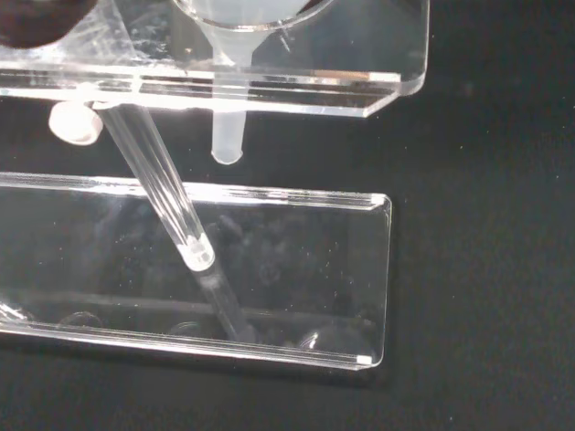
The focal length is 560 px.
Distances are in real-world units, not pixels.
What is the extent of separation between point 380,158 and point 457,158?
4.3 centimetres

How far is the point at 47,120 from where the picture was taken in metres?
0.373

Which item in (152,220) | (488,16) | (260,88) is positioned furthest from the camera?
(488,16)

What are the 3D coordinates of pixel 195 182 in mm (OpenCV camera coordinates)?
(-55, -20, 334)

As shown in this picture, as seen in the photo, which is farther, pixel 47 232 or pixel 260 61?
pixel 47 232

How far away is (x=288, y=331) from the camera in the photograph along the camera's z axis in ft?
0.908

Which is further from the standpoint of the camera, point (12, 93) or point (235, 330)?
point (235, 330)

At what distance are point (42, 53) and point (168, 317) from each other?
17.8 centimetres

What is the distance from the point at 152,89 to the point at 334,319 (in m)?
0.176

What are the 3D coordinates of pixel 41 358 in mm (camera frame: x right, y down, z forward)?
(-124, 73, 286)

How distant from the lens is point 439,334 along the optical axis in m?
0.270

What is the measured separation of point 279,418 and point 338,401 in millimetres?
28

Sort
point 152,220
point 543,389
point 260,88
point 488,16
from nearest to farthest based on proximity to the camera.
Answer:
1. point 260,88
2. point 543,389
3. point 152,220
4. point 488,16

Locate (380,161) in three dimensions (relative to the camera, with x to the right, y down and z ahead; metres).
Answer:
(0.055, -0.032, 0.328)

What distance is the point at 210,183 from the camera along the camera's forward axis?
0.332m

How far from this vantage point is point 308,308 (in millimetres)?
282

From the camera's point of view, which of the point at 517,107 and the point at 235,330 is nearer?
the point at 235,330

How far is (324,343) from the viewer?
0.272 m

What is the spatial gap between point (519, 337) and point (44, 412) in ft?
0.753

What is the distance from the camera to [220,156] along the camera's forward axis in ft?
1.106

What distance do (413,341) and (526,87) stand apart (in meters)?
0.180

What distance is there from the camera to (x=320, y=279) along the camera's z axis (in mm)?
289

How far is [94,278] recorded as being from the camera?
11.96 inches
